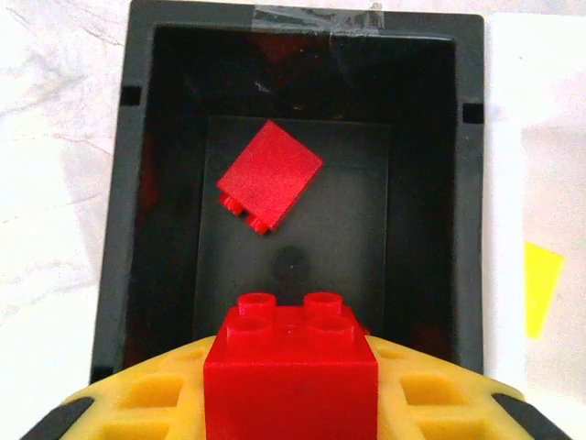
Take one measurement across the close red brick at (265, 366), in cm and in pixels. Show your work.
Physical size ≈ 2.9 cm
Edge pixels: (204, 366), (377, 366)
Size in the image = 377 − 204 = 173 px
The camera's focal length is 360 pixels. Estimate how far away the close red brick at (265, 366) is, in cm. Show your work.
Depth = focal length × physical size ÷ size in the image = 360 × 2.9 ÷ 173 = 6.0 cm
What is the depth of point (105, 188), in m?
0.20
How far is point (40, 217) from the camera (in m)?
0.19
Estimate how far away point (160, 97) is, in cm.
12.8
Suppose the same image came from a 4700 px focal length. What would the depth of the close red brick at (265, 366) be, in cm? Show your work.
Depth = focal length × physical size ÷ size in the image = 4700 × 2.9 ÷ 173 = 78.8 cm
